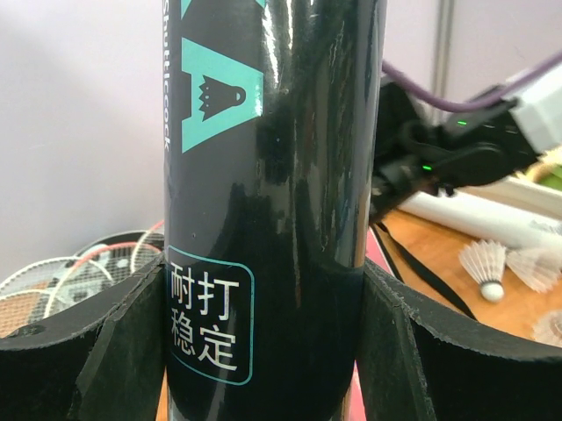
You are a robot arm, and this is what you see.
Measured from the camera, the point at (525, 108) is 29.3 cm away.
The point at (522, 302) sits 52.2 cm from the camera.
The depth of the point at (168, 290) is 10.9 cm.
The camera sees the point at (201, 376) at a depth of 10.0 cm.
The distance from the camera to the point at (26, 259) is 68.9 cm.
